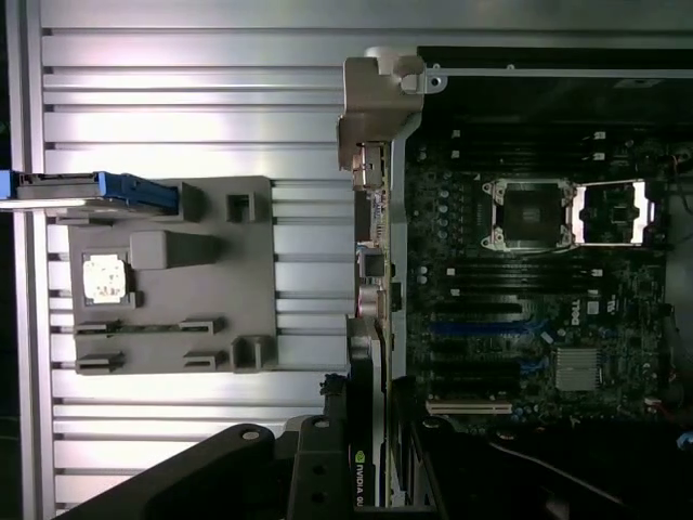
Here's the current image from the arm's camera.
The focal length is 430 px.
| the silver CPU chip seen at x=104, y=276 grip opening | 4.5 cm |
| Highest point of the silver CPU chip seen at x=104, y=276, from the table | 2.2 cm |
